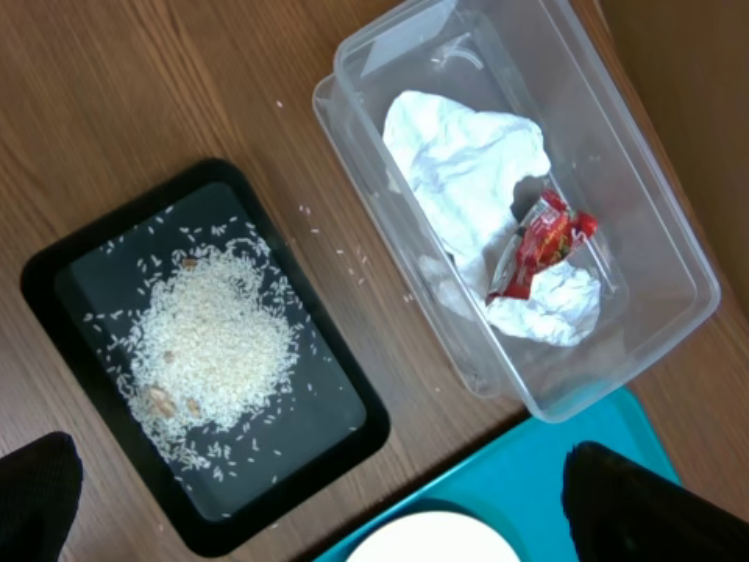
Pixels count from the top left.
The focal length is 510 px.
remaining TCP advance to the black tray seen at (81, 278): 29.7 centimetres.
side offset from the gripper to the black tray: 19.8 centimetres left.
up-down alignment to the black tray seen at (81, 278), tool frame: 10.4 centimetres down.
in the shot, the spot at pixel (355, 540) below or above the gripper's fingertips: Below.
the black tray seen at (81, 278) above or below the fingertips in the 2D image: Above.
